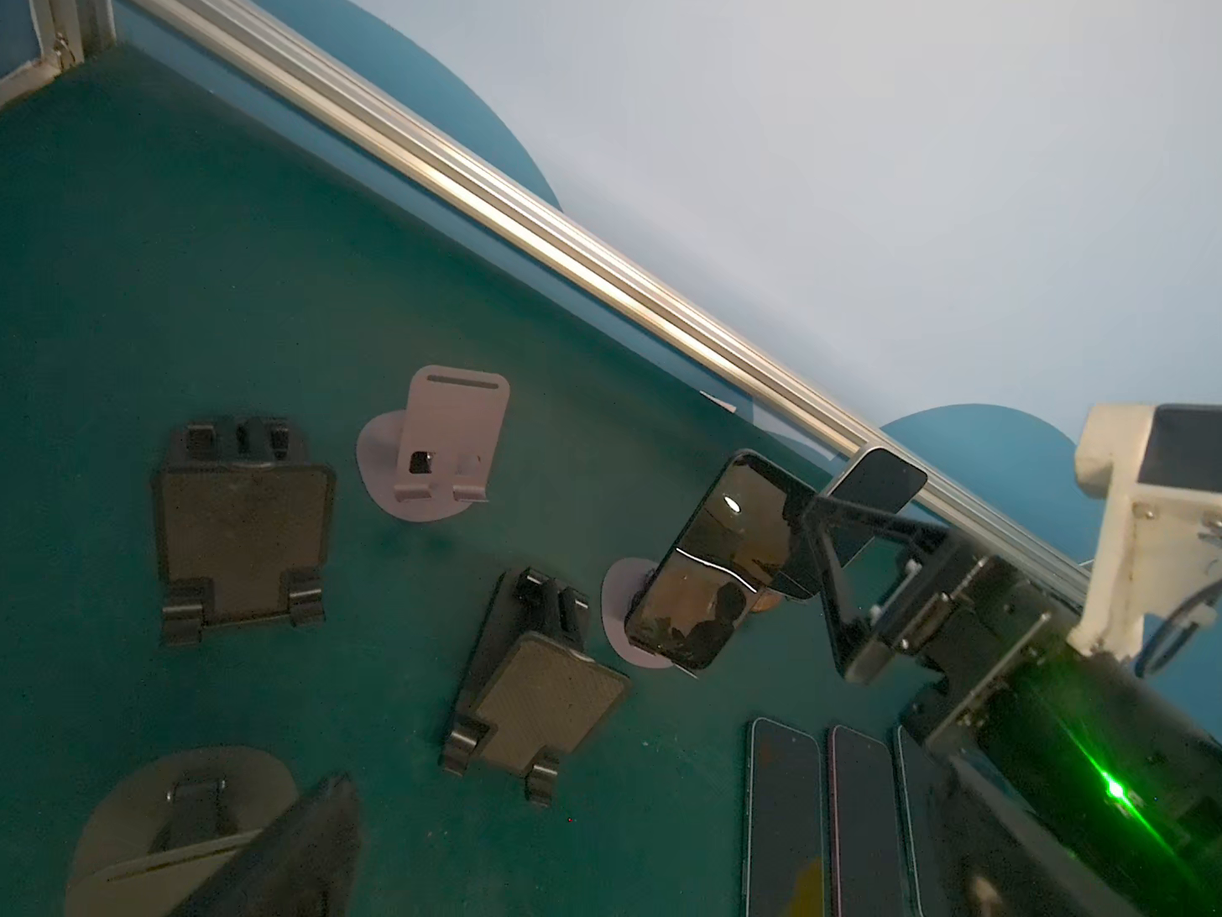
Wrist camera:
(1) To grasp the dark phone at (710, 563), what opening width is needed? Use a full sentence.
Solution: Side to side, the width of the dark phone at (710, 563) is about 6.4 cm.
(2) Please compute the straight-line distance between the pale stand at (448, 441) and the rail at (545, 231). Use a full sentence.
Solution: The rail at (545, 231) lies at a distance from the pale stand at (448, 441) of about 20.5 cm.
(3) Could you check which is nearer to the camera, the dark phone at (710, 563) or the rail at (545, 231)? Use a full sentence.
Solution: Of the dark phone at (710, 563) and the rail at (545, 231), nearest the camera position is the dark phone.
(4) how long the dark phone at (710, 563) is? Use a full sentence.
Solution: The physical length of the dark phone at (710, 563) comes to roughly 14.4 cm.
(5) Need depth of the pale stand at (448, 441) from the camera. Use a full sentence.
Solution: The pale stand at (448, 441) has a depth from the camera of 34.5 cm.
